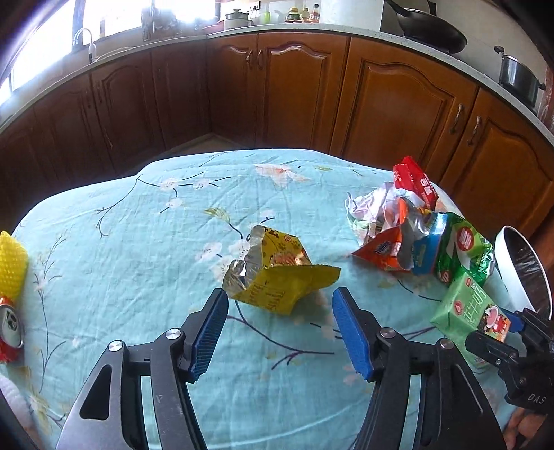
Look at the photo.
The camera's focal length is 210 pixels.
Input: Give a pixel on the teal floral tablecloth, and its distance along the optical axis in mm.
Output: (139, 242), 179 millimetres
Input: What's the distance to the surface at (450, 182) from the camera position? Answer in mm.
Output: 542 millimetres
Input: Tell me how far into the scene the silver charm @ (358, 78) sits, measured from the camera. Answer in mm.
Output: I can't see the silver charm here.
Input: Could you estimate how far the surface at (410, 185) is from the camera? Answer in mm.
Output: 181 millimetres
